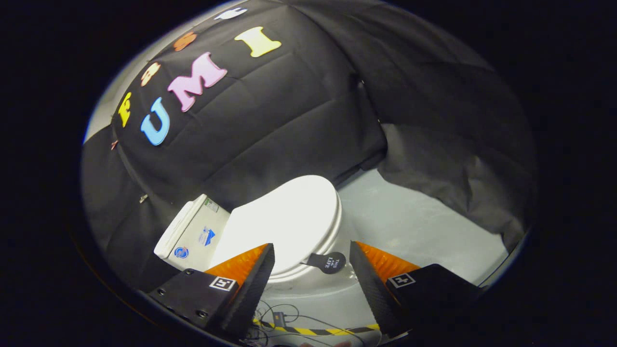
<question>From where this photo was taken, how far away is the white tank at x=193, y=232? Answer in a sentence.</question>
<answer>The distance from the camera to the white tank at x=193, y=232 is 0.387 m.</answer>
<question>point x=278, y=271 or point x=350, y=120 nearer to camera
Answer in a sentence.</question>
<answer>Of point x=278, y=271 and point x=350, y=120, nearest the camera position is point x=278, y=271.</answer>
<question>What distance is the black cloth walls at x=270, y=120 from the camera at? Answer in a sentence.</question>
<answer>The depth at the black cloth walls at x=270, y=120 is 0.699 m.</answer>
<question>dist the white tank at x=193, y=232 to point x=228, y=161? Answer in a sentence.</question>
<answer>The white tank at x=193, y=232 and point x=228, y=161 are 0.517 m apart.</answer>
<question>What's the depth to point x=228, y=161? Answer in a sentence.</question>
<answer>The distance from the camera to point x=228, y=161 comes out to 0.790 m.</answer>
